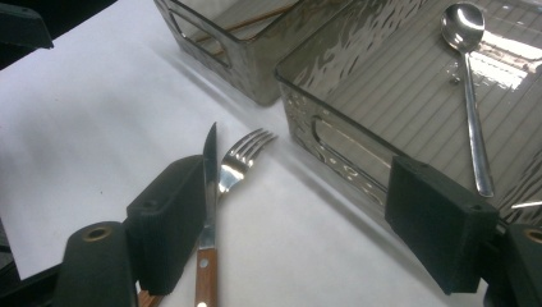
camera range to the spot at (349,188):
20.9 cm.
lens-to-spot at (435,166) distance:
20.6 cm.
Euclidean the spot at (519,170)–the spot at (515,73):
9.2 cm.
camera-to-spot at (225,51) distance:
22.6 cm.
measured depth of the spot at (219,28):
20.5 cm.
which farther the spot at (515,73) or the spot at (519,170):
The spot at (515,73).
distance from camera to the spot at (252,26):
31.3 cm.
